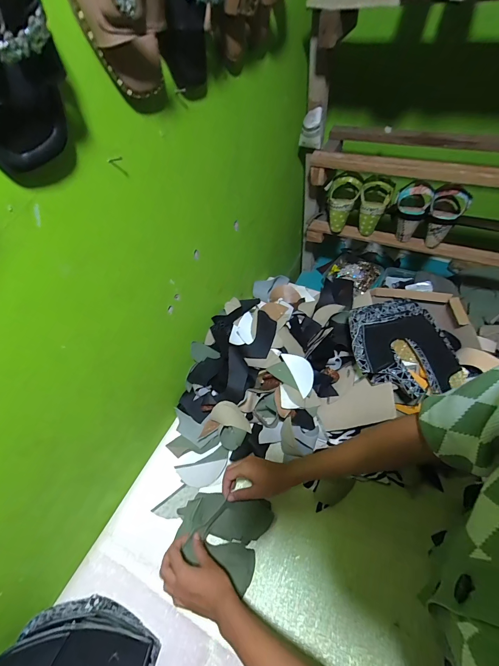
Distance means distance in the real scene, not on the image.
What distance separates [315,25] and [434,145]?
40.5 cm

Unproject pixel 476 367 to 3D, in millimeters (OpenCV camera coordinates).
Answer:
(448, 68, 569)

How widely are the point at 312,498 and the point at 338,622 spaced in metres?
0.175

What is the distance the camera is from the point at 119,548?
1.797ft

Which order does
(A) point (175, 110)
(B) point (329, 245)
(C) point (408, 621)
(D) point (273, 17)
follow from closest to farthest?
(A) point (175, 110)
(C) point (408, 621)
(D) point (273, 17)
(B) point (329, 245)

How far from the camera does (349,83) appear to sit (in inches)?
30.32

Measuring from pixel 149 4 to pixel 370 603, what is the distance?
826 millimetres

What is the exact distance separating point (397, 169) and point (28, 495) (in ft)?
3.156

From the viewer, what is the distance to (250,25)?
0.462 meters

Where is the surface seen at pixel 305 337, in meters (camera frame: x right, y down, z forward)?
(0.134, 0.011, 0.691)

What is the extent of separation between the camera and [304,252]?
1087 millimetres

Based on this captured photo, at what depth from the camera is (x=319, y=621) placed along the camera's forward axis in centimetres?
46.6

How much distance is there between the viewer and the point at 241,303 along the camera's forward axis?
0.735 metres

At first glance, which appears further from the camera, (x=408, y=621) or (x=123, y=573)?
(x=123, y=573)

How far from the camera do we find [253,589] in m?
0.494

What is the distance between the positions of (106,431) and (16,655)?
30.5 centimetres

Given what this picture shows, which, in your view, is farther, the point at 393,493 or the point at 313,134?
the point at 313,134

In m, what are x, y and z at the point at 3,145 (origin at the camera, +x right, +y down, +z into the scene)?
(-0.201, -0.153, 0.235)

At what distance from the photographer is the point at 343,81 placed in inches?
29.58

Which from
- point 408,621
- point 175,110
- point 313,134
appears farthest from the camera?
point 313,134

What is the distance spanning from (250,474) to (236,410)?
151 millimetres

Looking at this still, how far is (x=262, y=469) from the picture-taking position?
494mm

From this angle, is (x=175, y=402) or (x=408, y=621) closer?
(x=408, y=621)
